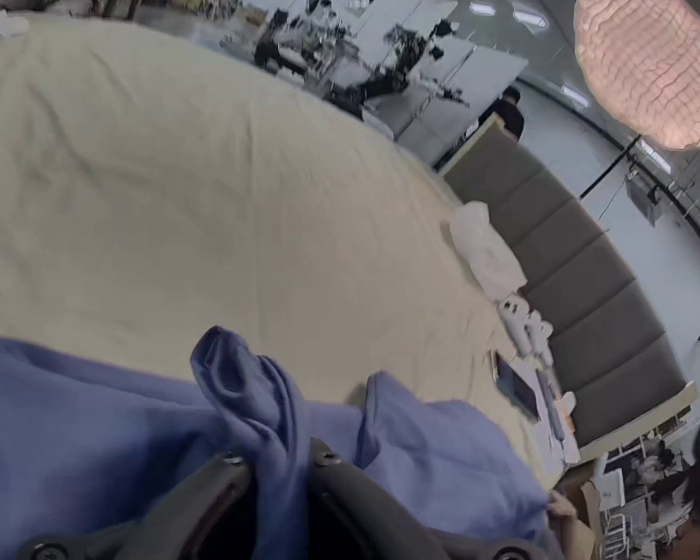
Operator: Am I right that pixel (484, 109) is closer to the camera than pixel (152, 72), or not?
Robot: no
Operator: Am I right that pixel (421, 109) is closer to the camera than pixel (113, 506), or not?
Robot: no
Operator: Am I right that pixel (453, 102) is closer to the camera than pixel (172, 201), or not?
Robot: no
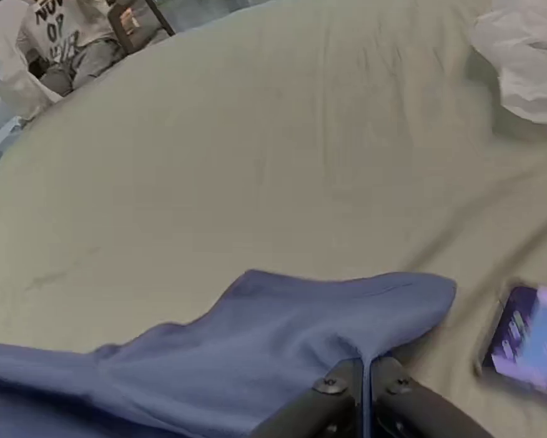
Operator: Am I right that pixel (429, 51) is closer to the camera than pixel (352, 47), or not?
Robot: yes
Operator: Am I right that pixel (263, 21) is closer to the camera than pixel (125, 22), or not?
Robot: yes
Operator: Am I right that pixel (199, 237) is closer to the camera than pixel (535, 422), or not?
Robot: no
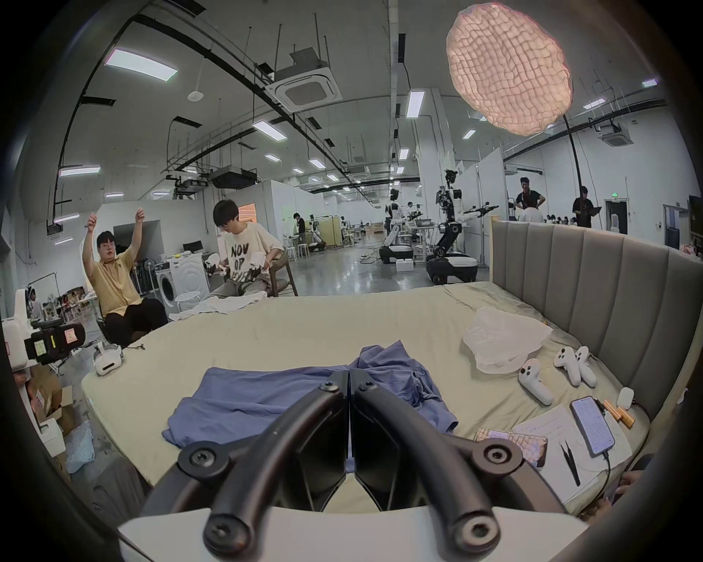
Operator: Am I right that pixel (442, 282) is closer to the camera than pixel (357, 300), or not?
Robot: no
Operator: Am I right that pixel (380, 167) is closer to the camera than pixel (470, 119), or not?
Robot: no
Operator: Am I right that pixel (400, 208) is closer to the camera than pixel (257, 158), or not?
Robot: yes
